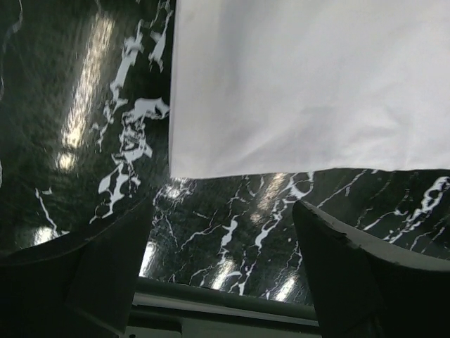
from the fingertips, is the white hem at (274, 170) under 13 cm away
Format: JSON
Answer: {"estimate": true}
